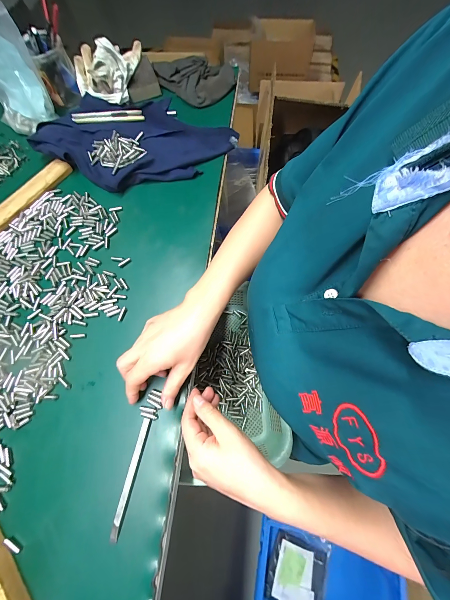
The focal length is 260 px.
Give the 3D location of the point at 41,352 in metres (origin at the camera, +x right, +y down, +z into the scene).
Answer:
(-0.251, 0.072, 0.352)

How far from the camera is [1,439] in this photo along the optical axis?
319mm

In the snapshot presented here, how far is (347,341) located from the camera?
0.615 feet

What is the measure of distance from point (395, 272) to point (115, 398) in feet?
1.098

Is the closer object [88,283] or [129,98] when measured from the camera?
[88,283]

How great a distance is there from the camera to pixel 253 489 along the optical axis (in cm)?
24.4

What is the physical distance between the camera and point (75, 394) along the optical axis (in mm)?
337

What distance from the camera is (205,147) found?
0.475 metres

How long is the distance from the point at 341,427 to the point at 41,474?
1.139 feet

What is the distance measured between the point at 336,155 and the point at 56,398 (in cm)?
42.3

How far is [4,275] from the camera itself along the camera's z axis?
40.2 centimetres

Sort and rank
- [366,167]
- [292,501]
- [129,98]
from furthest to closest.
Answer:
1. [129,98]
2. [292,501]
3. [366,167]

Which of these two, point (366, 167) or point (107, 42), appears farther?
point (107, 42)

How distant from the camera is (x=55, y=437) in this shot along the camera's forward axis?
0.321m

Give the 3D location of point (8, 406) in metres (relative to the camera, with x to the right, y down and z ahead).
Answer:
(-0.275, 0.136, 0.327)

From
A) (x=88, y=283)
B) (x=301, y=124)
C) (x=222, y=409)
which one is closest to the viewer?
(x=88, y=283)

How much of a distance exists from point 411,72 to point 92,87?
572 mm

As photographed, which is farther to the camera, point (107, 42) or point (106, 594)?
point (107, 42)

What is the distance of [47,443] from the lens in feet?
1.046

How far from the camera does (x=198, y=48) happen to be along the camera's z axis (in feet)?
4.187

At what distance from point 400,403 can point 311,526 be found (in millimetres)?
173

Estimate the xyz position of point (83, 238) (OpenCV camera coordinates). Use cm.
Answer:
(-23.1, -10.1, 42.1)

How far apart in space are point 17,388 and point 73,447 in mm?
111
